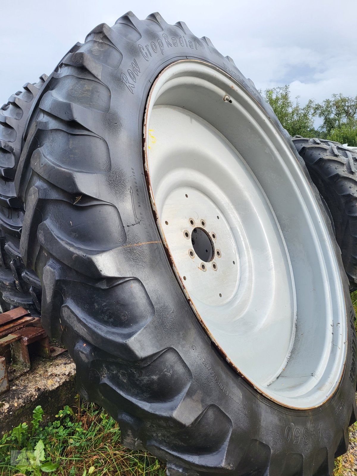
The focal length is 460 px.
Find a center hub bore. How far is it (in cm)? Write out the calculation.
Location: (203, 244)
Endpoints: (195, 228), (209, 261)
Span in the image = sqrt((209 - 195)^2 + (261 - 228)^2) = 36 px
Actual span ≈ 13.3 cm
Distance from the camera = focal length * actual span / span in the image = 460 * 13.3 / 36 = 169.9 cm
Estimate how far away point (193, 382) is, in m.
1.12
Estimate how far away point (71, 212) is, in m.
1.12
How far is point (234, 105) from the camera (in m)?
1.78
